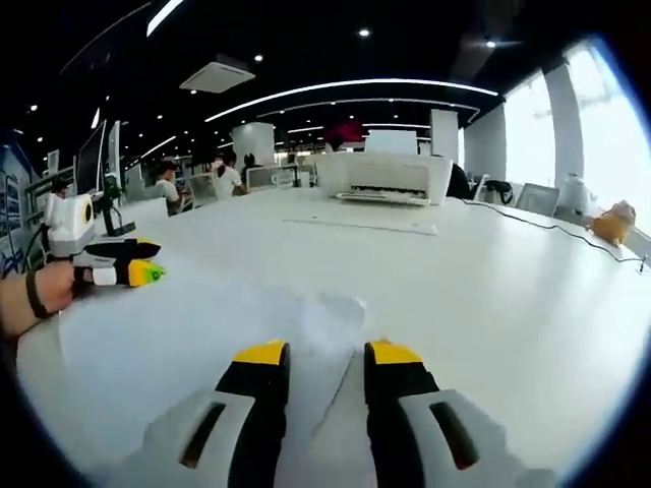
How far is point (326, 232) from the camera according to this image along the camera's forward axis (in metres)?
0.345

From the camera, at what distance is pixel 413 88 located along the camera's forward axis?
339.8 cm

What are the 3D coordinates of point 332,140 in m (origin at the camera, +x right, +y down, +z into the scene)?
(0.080, -1.419, 2.605)

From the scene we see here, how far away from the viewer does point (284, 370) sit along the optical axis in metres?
0.084

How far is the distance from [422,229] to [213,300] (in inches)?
13.25

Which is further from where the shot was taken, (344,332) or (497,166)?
(497,166)

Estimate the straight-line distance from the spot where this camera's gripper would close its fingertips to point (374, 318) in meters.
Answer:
0.030

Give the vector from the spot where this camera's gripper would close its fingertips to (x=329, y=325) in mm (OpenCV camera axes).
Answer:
(-9, -1, 13)

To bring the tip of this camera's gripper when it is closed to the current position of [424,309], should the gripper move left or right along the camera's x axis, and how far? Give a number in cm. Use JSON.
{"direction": "right", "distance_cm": 6.6}

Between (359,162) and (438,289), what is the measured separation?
0.523 m

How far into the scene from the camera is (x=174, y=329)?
0.408 ft

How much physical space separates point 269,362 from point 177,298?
140 mm

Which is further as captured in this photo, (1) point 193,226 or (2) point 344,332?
(1) point 193,226

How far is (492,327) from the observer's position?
0.385ft

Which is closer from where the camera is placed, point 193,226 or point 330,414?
point 330,414

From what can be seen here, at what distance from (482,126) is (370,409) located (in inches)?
236.20

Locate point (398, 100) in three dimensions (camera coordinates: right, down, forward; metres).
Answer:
(1.689, -3.451, 3.945)

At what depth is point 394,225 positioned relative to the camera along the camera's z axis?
376 mm

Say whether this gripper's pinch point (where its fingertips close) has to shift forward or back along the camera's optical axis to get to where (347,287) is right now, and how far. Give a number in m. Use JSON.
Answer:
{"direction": "forward", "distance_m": 0.061}

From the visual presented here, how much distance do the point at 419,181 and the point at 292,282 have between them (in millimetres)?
547

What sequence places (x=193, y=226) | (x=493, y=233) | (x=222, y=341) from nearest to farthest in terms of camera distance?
(x=222, y=341)
(x=493, y=233)
(x=193, y=226)

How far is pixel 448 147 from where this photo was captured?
14.268ft

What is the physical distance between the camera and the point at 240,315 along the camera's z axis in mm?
149

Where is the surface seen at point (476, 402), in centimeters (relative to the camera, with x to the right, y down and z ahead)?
(7.9, 8.1, 6.8)

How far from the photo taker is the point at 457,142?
424.2cm

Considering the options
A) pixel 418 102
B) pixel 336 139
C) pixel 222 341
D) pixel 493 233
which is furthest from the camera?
pixel 418 102

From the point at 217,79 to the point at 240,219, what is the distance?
335.1 centimetres
